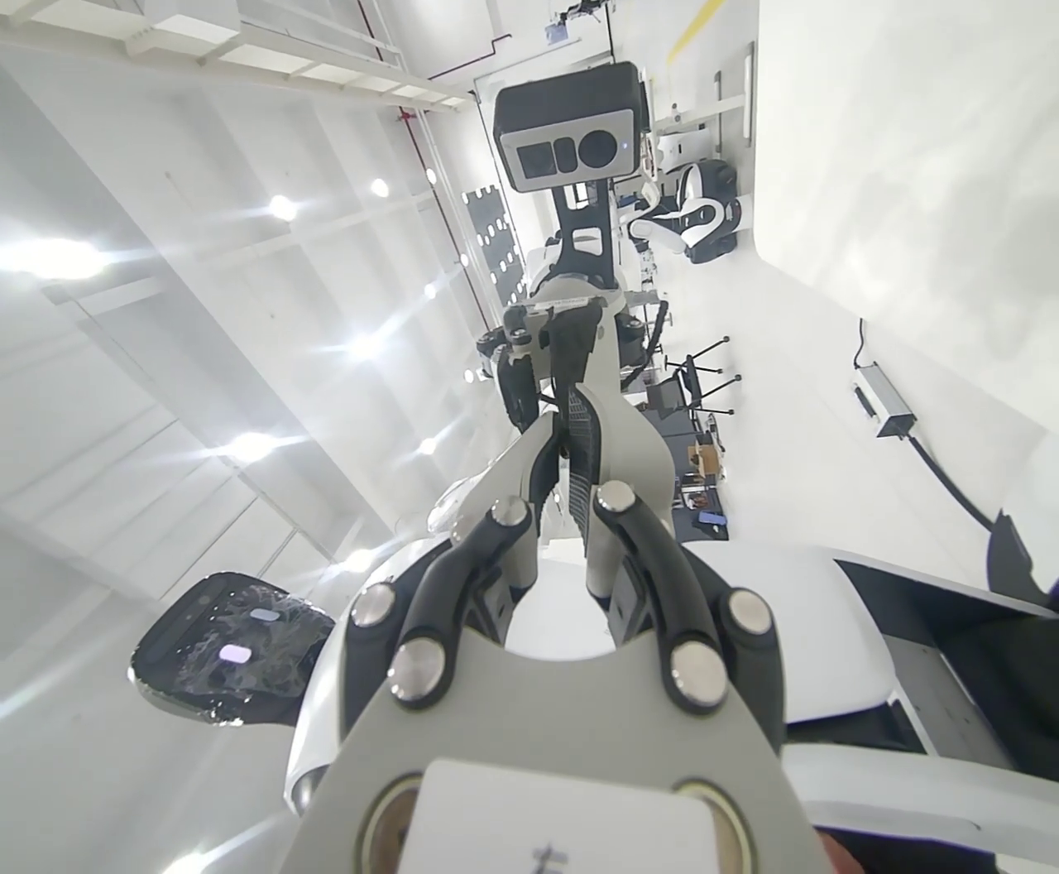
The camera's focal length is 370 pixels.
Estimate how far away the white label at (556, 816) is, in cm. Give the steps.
Actual size ≈ 3.6 cm
Endpoints: (414, 816), (711, 816)
Size in pixels = 711 - 414 = 297 px
Distance = focal length × actual size / size in pixels = 370 × 3.6 / 297 = 4.5 cm
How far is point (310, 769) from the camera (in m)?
0.352
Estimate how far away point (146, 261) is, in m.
3.255
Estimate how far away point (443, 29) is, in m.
5.209
